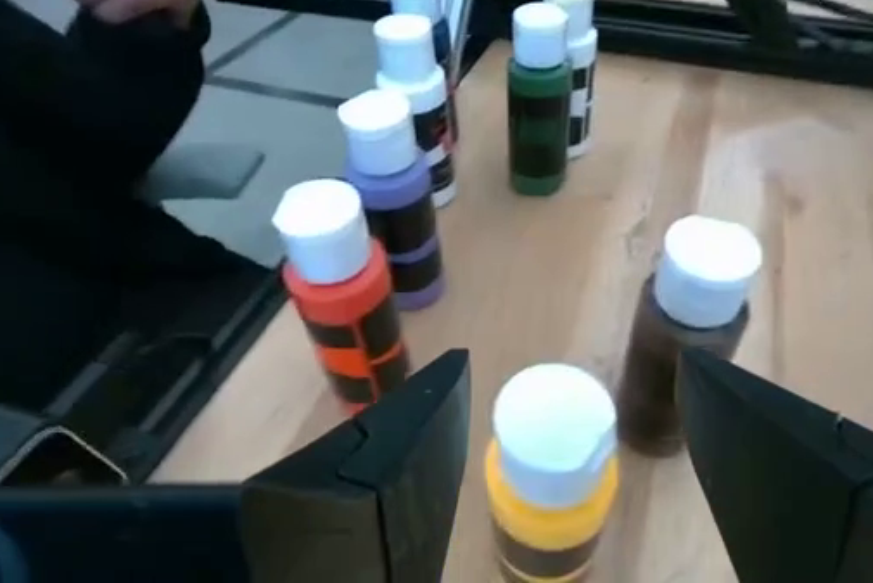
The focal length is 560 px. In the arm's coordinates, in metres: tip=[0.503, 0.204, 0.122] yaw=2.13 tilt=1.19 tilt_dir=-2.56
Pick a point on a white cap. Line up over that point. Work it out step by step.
White cap: pixel (555, 409)
Going straight down, the gripper lands at: (569, 412)
Error right in the image: about -0.003 m
Error up in the image: about 0.001 m
Image right, in the arm's axes = (cos(yaw), sin(yaw)) = (cos(2.13), sin(2.13)) = (-0.531, 0.848)
Image up, in the arm's axes = (-sin(yaw), cos(yaw)) = (-0.848, -0.531)
Move = error right * image right + error up * image up = -0.003 * (-0.531, 0.848) + 0.001 * (-0.848, -0.531) = (0.001, -0.003) m
Target = tip + move = (0.503, 0.204) + (0.001, -0.003) = (0.504, 0.201) m
Distance to move = sqrt(0.001^2 + (-0.003)^2) = 0.003 m
Lined up before moving (within 0.02 m)? 0.003 < 0.02, so yes
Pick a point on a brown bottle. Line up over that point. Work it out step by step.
Brown bottle: pixel (694, 308)
Going straight down, the gripper lands at: (569, 412)
Error right in the image: about 0.037 m
Error up in the image: about 0.040 m
Image right, in the arm's axes = (cos(yaw), sin(yaw)) = (cos(2.13), sin(2.13)) = (-0.531, 0.848)
Image up, in the arm's axes = (-sin(yaw), cos(yaw)) = (-0.848, -0.531)
Move = error right * image right + error up * image up = 0.037 * (-0.531, 0.848) + 0.040 * (-0.848, -0.531) = (-0.054, 0.010) m
Target = tip + move = (0.503, 0.204) + (-0.054, 0.010) = (0.449, 0.214) m
Distance to move = sqrt((-0.054)^2 + 0.010^2) = 0.055 m
Lined up before moving (within 0.02 m)? 0.055 >= 0.02, so no
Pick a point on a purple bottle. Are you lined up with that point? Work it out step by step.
Purple bottle: pixel (386, 166)
Going straight down, the gripper lands at: (569, 412)
Error right in the image: about -0.061 m
Error up in the image: about 0.114 m
Image right, in the arm's axes = (cos(yaw), sin(yaw)) = (cos(2.13), sin(2.13)) = (-0.531, 0.848)
Image up, in the arm's axes = (-sin(yaw), cos(yaw)) = (-0.848, -0.531)
Move = error right * image right + error up * image up = -0.061 * (-0.531, 0.848) + 0.114 * (-0.848, -0.531) = (-0.064, -0.112) m
Target = tip + move = (0.503, 0.204) + (-0.064, -0.112) = (0.439, 0.092) m
Distance to move = sqrt((-0.064)^2 + (-0.112)^2) = 0.129 m
Lined up (within 0.02 m)? 0.129 >= 0.02, so no
